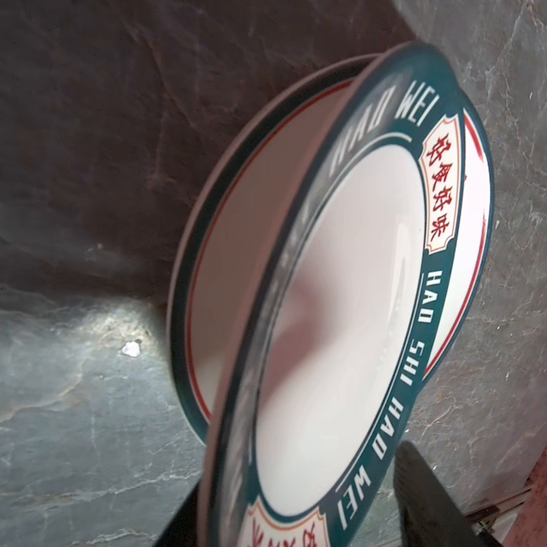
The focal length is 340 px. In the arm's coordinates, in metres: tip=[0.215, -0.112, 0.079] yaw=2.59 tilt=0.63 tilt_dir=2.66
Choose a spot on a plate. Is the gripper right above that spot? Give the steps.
Plate: at (370, 258)
Going straight down, the gripper lands at: (224, 335)
Error right in the picture ≈ 0.051 m
Error up in the picture ≈ 0.032 m
Picture right, in the arm's axes = (cos(yaw), sin(yaw)) = (cos(2.59), sin(2.59)) = (-0.852, 0.524)
Picture up, in the arm's axes = (-sin(yaw), cos(yaw)) = (-0.524, -0.852)
Move = error right · picture right + error up · picture up = 0.051 · (-0.852, 0.524) + 0.032 · (-0.524, -0.852) = (-0.060, -0.001) m
Target = tip + move = (0.215, -0.112) + (-0.060, -0.001) = (0.155, -0.113) m
Length of the move = √((-0.060)² + (-0.001)²) = 0.060 m
Lined up (within 0.02 m)? 0.060 ≥ 0.02, so no
